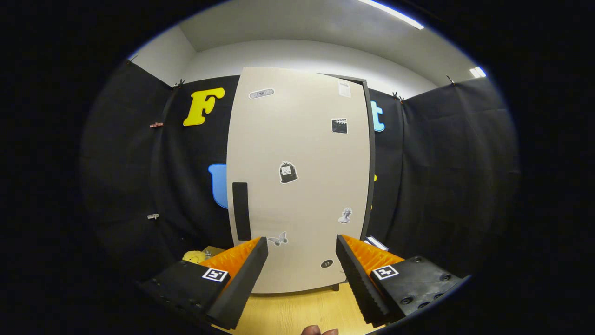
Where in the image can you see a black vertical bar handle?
[241, 211]

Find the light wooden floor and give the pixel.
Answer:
[297,311]

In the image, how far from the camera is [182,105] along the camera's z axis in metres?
0.659

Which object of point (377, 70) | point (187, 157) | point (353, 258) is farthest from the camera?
point (377, 70)

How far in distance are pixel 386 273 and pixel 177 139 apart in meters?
1.054

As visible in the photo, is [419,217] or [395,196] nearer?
[419,217]

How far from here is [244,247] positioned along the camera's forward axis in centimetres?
11.9

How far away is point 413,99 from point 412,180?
28.79 inches

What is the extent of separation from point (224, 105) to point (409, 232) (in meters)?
1.581

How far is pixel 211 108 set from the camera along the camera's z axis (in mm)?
706

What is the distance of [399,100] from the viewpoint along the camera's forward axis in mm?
948

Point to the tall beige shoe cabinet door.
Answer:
[297,177]

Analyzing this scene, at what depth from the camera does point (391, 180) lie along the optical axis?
0.983 meters

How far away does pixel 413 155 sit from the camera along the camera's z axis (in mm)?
889

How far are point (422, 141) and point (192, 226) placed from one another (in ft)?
5.456

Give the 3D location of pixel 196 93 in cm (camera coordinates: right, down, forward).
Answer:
(-67.2, -58.8, 67.3)

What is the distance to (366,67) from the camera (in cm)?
91.4

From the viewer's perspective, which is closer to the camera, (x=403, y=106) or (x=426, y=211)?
(x=426, y=211)

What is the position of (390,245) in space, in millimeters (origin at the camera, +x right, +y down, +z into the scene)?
(744, 694, 981)

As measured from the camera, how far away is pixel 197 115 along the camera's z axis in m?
0.695
